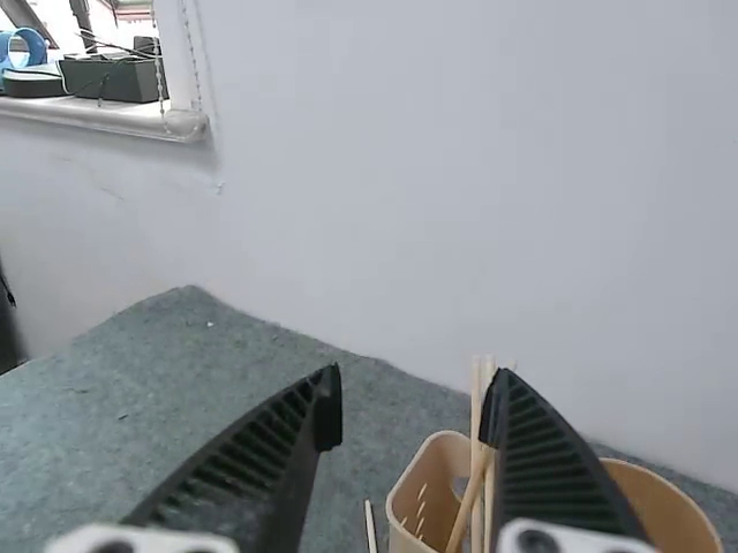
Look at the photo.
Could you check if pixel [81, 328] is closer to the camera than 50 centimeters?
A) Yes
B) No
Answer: B
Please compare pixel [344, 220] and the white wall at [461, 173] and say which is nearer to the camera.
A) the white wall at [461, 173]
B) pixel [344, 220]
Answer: A
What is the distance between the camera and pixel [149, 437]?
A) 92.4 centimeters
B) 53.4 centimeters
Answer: B
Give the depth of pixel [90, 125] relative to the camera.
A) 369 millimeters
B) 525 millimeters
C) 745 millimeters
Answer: C
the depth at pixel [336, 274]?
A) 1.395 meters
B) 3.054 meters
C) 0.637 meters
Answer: C
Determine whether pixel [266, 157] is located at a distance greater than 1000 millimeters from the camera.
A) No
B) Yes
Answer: A
